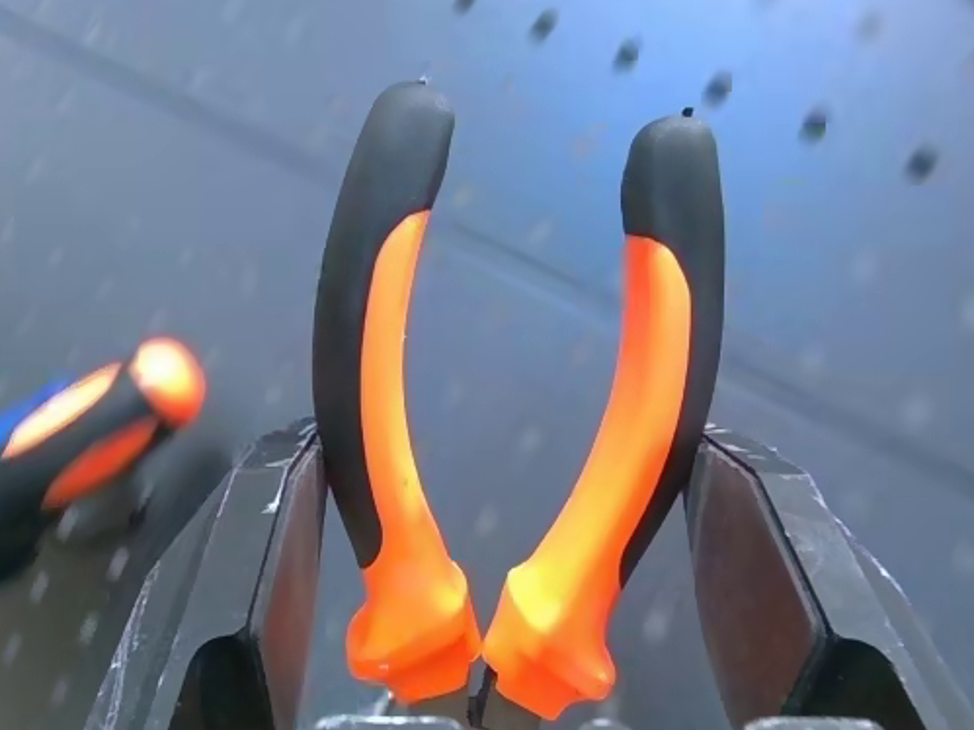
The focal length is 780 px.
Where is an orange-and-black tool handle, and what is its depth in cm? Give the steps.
Pixel: (549, 656)
Edge pixels: (540, 714), (712, 138)
Apparent size = √((712 - 540)² + (714 - 138)²) = 601 px
Real size ≈ 9.2 cm
Distance = focal length · real size / apparent size = 780 · 9.2 / 601 = 11.9 cm
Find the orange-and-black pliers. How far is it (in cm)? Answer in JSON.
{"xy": [414, 639], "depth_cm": 11.9}
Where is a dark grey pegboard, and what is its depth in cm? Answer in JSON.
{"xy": [88, 155], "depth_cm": 26.1}
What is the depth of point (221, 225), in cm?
24.0
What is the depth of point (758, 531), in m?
0.103
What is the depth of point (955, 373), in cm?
17.4
